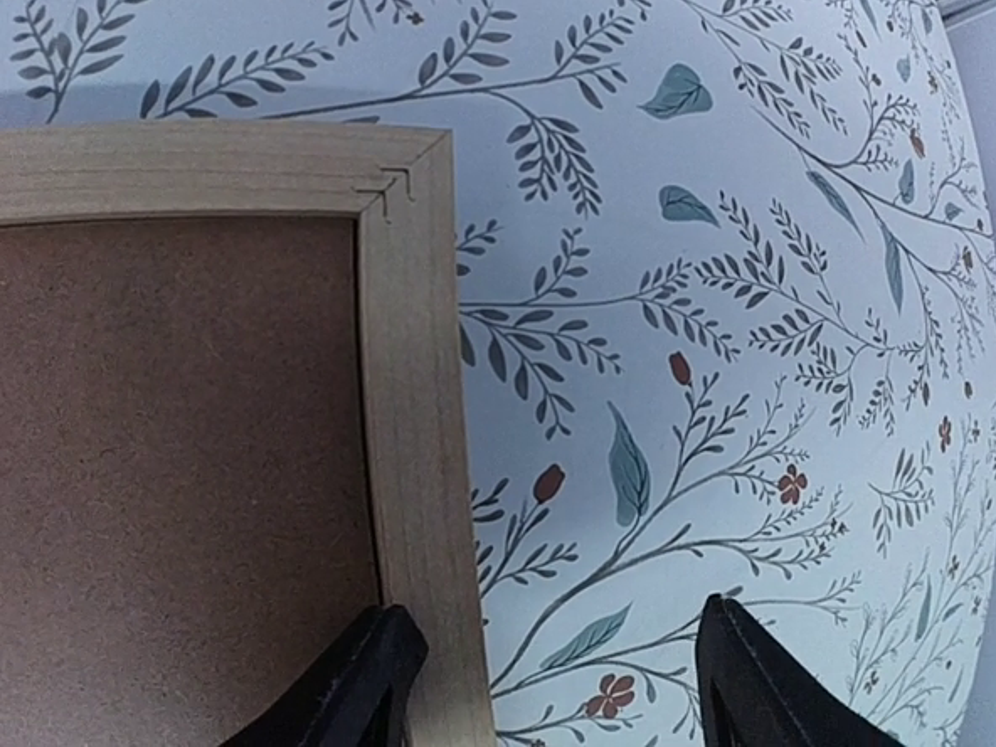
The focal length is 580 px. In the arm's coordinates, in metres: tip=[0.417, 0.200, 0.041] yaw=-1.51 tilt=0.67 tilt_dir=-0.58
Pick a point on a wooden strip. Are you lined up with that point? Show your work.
Wooden strip: at (413, 394)
Going straight down, the gripper lands at: (479, 574)
Error right in the image ≈ -0.020 m
Error up in the image ≈ 0.043 m
Image right, in the arm's axes = (cos(yaw), sin(yaw)) = (cos(-1.51), sin(-1.51)) = (0.061, -0.998)
Image up, in the arm's axes = (-sin(yaw), cos(yaw)) = (0.998, 0.061)
Move = error right × image right + error up × image up = -0.020 × (0.061, -0.998) + 0.043 × (0.998, 0.061) = (0.042, 0.023) m
Target = tip + move = (0.417, 0.200) + (0.042, 0.023) = (0.459, 0.223) m
Length of the move = √(0.042² + 0.023²) = 0.048 m
Lined up (within 0.02 m)? 0.048 ≥ 0.02, so no
